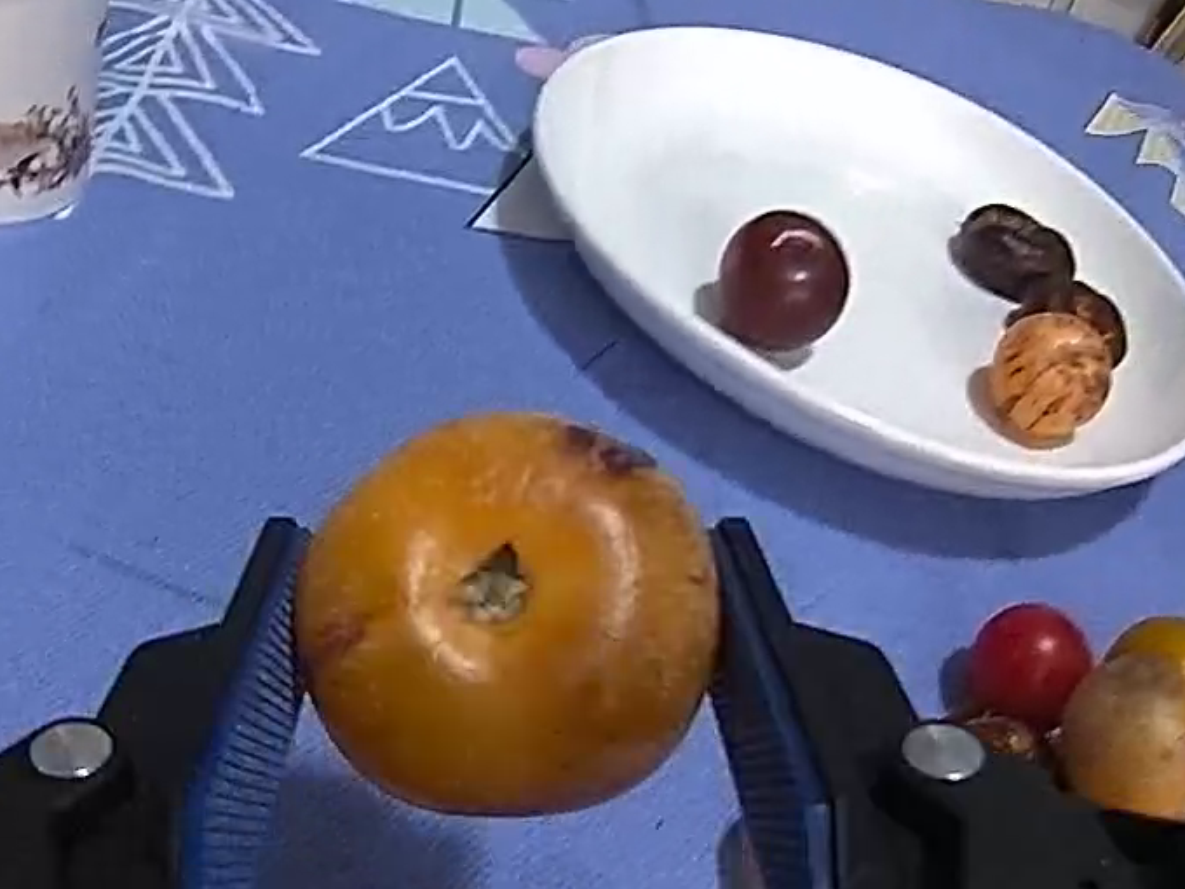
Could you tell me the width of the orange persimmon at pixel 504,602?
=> 4.2cm
